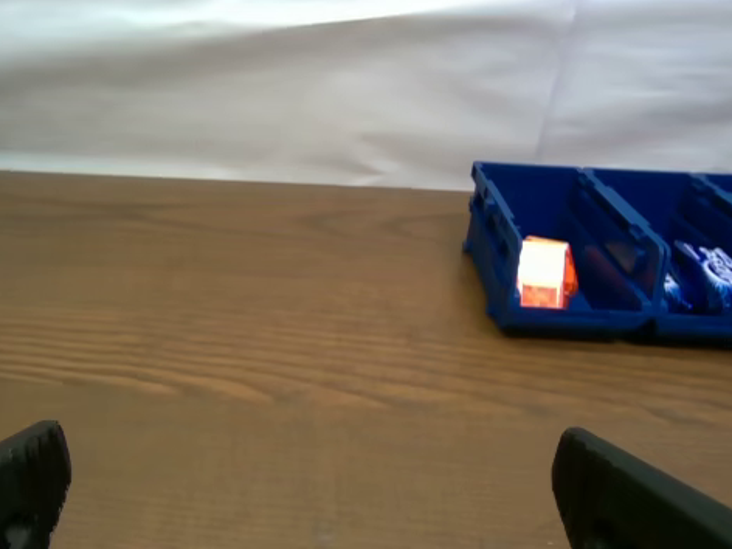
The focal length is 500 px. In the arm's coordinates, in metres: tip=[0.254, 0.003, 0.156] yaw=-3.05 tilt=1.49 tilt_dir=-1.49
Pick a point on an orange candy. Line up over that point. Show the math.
Orange candy: pixel (543, 272)
Going straight down, the gripper lands: below the image
Gap right in the image ≈ 0.168 m
Gap up in the image ≈ 0.264 m
Image right, in the arm's axes = (cos(yaw), sin(yaw)) = (cos(-3.05), sin(-3.05)) = (-0.996, -0.091)
Image up, in the arm's axes = (-sin(yaw), cos(yaw)) = (0.091, -0.996)
Move = gap right × image right + gap up × image up = 0.168 × (-0.996, -0.091) + 0.264 × (0.091, -0.996) = (-0.143, -0.278) m
New position = tip + move = (0.254, 0.003) + (-0.143, -0.278) = (0.111, -0.275) m
Length of the move = √((-0.143)² + (-0.278)²) = 0.313 m
Lined up to begin with (within 0.02 m)? 0.313 ≥ 0.02, so no
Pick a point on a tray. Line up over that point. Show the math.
Tray: pixel (484, 255)
Going straight down, the gripper lands: below the image
Gap right in the image ≈ 0.140 m
Gap up in the image ≈ 0.313 m
Image right, in the arm's axes = (cos(yaw), sin(yaw)) = (cos(-3.05), sin(-3.05)) = (-0.996, -0.091)
Image up, in the arm's axes = (-sin(yaw), cos(yaw)) = (0.091, -0.996)
Move = gap right × image right + gap up × image up = 0.140 × (-0.996, -0.091) + 0.313 × (0.091, -0.996) = (-0.111, -0.324) m
New position = tip + move = (0.254, 0.003) + (-0.111, -0.324) = (0.143, -0.321) m
Length of the move = √((-0.111)² + (-0.324)²) = 0.342 m
Lined up to begin with (within 0.02 m)? 0.342 ≥ 0.02, so no
